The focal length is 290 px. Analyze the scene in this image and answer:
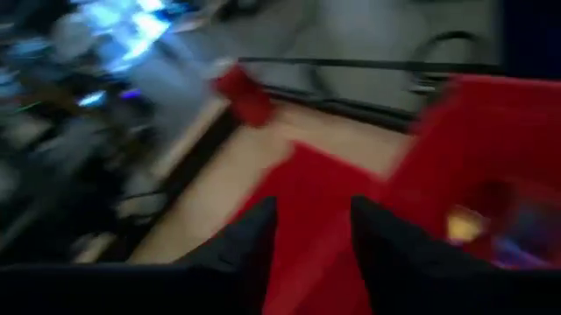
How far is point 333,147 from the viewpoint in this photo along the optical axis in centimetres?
37.1

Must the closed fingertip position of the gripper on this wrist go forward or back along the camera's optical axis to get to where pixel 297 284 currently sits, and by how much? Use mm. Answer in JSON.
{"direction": "forward", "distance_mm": 68}

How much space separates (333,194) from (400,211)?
8.7 centimetres

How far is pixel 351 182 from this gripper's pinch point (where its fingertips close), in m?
0.123

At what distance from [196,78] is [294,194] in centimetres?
334.3

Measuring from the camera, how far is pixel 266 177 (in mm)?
259

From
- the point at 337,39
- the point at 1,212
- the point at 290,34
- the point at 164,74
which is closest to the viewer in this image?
the point at 1,212

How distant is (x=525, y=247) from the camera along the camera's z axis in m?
0.188

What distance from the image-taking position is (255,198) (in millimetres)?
259

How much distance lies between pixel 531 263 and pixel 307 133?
0.286 metres

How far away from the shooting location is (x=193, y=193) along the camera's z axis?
49.5 centimetres

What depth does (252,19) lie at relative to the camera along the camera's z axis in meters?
3.392

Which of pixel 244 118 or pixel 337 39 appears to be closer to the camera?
pixel 244 118

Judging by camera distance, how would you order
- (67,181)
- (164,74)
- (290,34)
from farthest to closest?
1. (164,74)
2. (290,34)
3. (67,181)

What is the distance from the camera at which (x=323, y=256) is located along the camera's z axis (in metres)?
0.178

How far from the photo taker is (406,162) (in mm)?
183

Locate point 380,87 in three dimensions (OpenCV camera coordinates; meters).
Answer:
(0.544, -0.395, 1.567)

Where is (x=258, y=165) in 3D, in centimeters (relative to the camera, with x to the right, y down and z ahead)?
(-3.7, 1.1, 43.9)

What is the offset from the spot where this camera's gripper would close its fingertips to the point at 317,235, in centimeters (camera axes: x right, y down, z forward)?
(2.6, 6.1, 18.4)

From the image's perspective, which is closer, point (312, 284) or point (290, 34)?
point (312, 284)

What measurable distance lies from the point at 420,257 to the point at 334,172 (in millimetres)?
175

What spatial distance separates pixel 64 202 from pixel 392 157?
1.535 ft

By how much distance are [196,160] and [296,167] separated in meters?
0.309

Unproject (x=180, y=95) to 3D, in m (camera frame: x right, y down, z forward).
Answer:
(-1.199, -0.739, 3.340)

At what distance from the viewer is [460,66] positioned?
1.233 meters

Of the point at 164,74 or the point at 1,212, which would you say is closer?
the point at 1,212

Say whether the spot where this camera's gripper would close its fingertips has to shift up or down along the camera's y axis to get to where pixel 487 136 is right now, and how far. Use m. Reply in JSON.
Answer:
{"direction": "up", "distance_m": 0.035}
